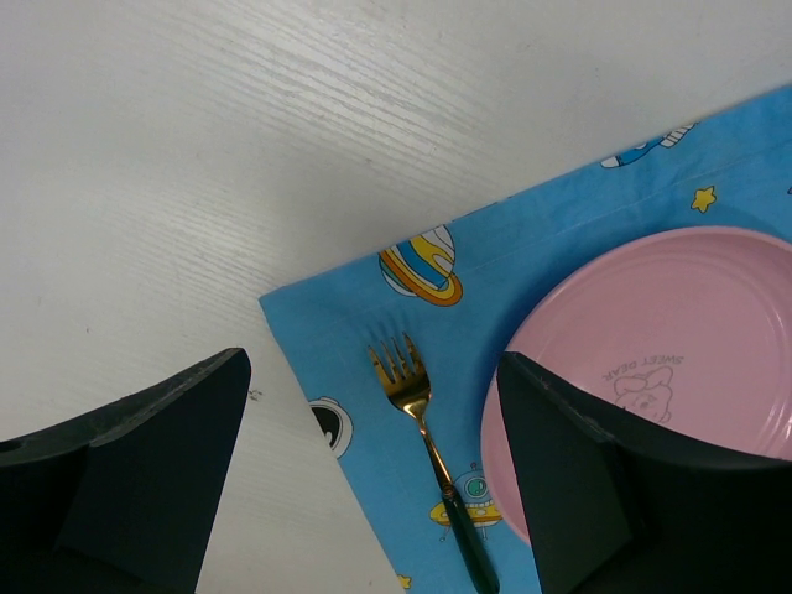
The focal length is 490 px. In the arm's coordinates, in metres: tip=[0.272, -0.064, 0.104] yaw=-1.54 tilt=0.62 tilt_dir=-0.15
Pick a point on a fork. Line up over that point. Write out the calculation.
Fork: pixel (405, 384)
Going straight down, the gripper lands at: (357, 289)
Offset right in the image: about 0.023 m
Offset up in the image: about -0.051 m
Image right, in the arm's axes = (cos(yaw), sin(yaw)) = (cos(-1.54), sin(-1.54)) = (0.031, -1.000)
Image up, in the arm's axes = (-sin(yaw), cos(yaw)) = (1.000, 0.031)
Move = offset right * image right + offset up * image up = 0.023 * (0.031, -1.000) + (-0.051) * (1.000, 0.031) = (-0.050, -0.025) m
Target = tip + move = (0.272, -0.064) + (-0.050, -0.025) = (0.222, -0.089) m
Distance to move = sqrt((-0.050)^2 + (-0.025)^2) = 0.056 m
Lined up to begin with (within 0.02 m)? 0.056 >= 0.02, so no
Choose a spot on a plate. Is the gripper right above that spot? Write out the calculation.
Plate: pixel (670, 327)
Going straight down, the gripper lands at: (357, 289)
Offset right in the image: about 0.161 m
Offset up in the image: about -0.022 m
Image right, in the arm's axes = (cos(yaw), sin(yaw)) = (cos(-1.54), sin(-1.54)) = (0.031, -1.000)
Image up, in the arm's axes = (-sin(yaw), cos(yaw)) = (1.000, 0.031)
Move = offset right * image right + offset up * image up = 0.161 * (0.031, -1.000) + (-0.022) * (1.000, 0.031) = (-0.017, -0.162) m
Target = tip + move = (0.272, -0.064) + (-0.017, -0.162) = (0.255, -0.226) m
Distance to move = sqrt((-0.017)^2 + (-0.162)^2) = 0.163 m
Lined up (within 0.02 m)? 0.163 >= 0.02, so no
